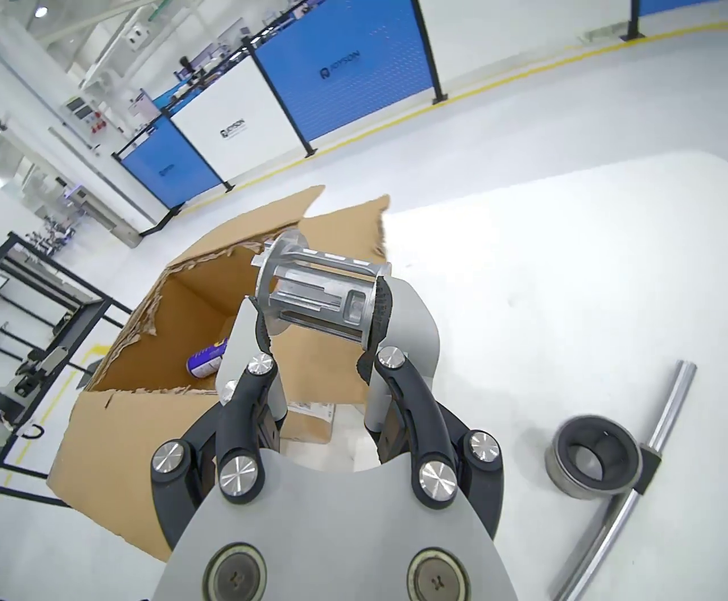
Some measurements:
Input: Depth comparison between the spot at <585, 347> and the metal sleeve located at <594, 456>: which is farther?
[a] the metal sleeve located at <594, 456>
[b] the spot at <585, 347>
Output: b
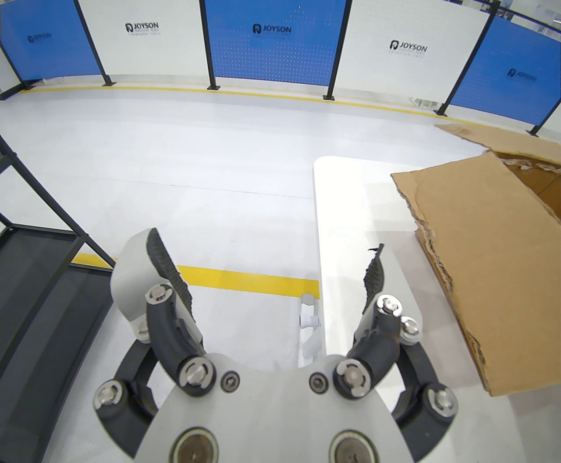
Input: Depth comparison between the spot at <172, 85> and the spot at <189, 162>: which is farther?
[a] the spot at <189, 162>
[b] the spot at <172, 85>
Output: b
